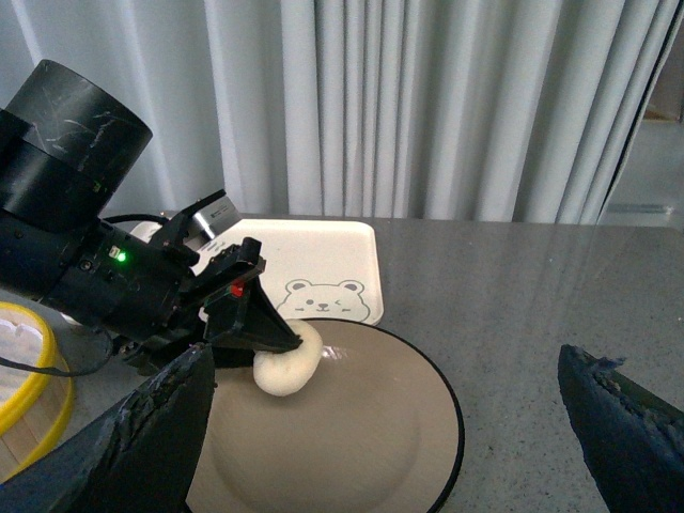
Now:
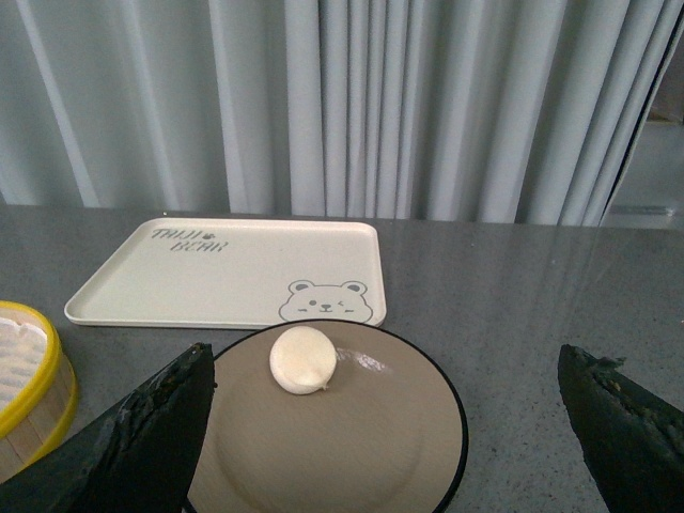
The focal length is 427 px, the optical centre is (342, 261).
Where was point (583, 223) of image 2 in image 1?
[580, 222]
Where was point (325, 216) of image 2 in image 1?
[322, 215]
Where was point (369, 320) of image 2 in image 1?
[366, 319]
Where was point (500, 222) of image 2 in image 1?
[498, 221]
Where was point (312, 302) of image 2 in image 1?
[309, 302]
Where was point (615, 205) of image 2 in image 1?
[612, 204]
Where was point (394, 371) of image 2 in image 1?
[391, 370]
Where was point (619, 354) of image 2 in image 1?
[616, 352]
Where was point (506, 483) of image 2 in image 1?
[502, 481]
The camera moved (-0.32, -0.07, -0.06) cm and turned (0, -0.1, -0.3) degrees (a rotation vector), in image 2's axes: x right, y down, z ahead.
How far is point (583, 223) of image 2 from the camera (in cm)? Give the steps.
Same point in image 1: (580, 222)
Lens distortion: small
Corrected for the turn = (580, 222) rotated by (0, 0.1, 0.3) degrees = (581, 223)
Disparity in x = 581 - 583 = -2 px, too small to triangulate
Depth: about 75.0 cm
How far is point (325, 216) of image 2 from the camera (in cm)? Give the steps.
Same point in image 1: (322, 215)
Lens distortion: small
Corrected for the turn = (322, 215) rotated by (0, 0.1, 0.3) degrees = (323, 215)
Disparity in x = 323 - 325 = -2 px, too small to triangulate
Depth: about 74.4 cm
